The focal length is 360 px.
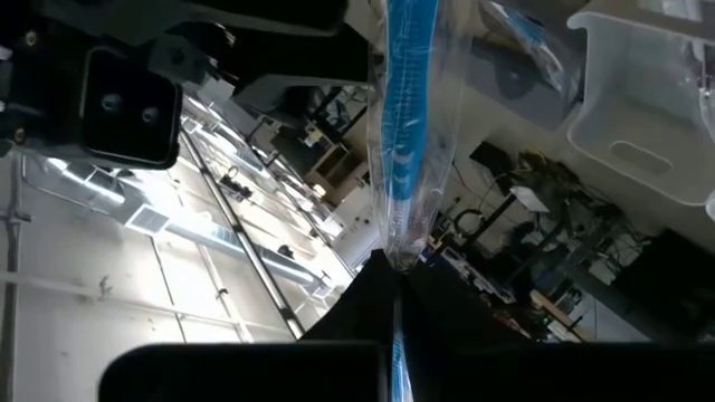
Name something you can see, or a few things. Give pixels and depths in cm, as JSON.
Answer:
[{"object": "blue toothbrush", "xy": [408, 101], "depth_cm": 8.6}]

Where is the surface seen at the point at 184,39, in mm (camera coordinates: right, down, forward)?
(-78, -73, 160)

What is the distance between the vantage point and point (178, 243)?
3.970 metres

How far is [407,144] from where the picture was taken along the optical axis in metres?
0.089

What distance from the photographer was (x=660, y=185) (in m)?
0.353

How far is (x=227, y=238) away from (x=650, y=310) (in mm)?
3907

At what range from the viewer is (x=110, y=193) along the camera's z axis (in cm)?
347.8

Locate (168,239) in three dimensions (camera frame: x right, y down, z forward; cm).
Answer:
(-209.6, 38.2, 391.7)

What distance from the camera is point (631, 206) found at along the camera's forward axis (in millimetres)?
2343

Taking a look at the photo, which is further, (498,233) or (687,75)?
(498,233)

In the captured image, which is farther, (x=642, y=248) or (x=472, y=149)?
(x=472, y=149)

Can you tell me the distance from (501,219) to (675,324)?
1.536 meters

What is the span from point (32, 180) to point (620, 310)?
189.54 inches

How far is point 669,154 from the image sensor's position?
0.357 m

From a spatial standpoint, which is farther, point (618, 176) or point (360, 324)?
point (618, 176)

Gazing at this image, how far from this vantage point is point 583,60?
35.0cm

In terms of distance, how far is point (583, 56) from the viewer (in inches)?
13.61

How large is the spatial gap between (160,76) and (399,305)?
0.490ft
